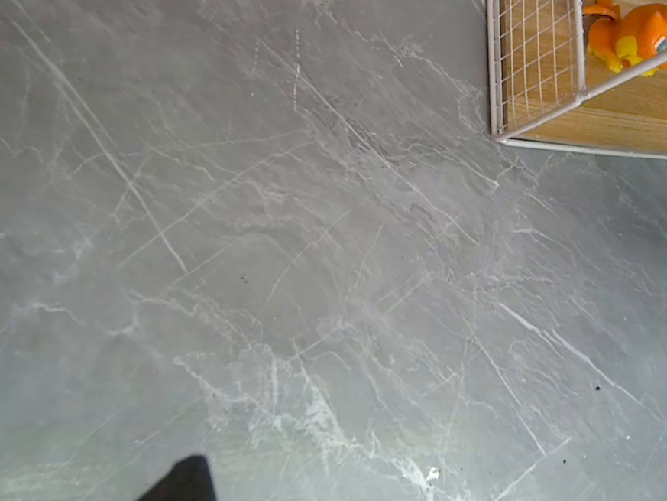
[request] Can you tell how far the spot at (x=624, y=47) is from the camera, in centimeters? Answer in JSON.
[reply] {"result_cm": 25.8}
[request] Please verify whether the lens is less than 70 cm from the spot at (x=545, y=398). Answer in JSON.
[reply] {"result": true}
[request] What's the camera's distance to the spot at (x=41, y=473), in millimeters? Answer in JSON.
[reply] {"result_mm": 248}
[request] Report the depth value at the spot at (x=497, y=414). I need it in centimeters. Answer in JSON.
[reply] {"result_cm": 28.9}
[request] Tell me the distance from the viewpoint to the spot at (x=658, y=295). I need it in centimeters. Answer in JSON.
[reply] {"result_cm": 31.6}
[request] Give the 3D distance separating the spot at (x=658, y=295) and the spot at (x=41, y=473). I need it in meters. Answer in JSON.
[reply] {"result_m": 0.341}
